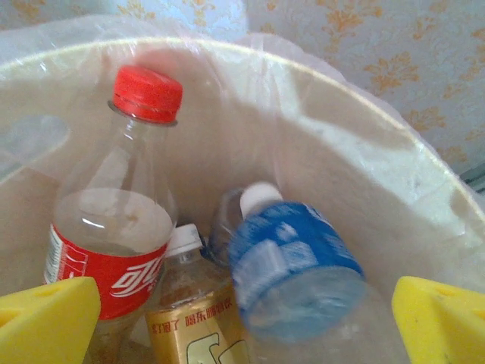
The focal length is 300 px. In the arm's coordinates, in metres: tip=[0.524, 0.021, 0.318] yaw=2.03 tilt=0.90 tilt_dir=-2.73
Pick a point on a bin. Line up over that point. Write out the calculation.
Bin: at (341, 129)
Where the gripper would land: (237, 304)
Error right in the image ≈ 0.047 m
Error up in the image ≈ 0.075 m
Image right, in the arm's axes = (cos(yaw), sin(yaw)) = (cos(2.03), sin(2.03)) = (-0.443, 0.896)
Image up, in the arm's axes = (-sin(yaw), cos(yaw)) = (-0.896, -0.443)
Move = error right * image right + error up * image up = 0.047 * (-0.443, 0.896) + 0.075 * (-0.896, -0.443) = (-0.088, 0.009) m
Goal = tip + move = (0.524, 0.021) + (-0.088, 0.009) = (0.436, 0.030) m
Distance to move = sqrt((-0.088)^2 + 0.009^2) = 0.088 m
Lined up before moving (within 0.02 m)? 0.088 >= 0.02, so no
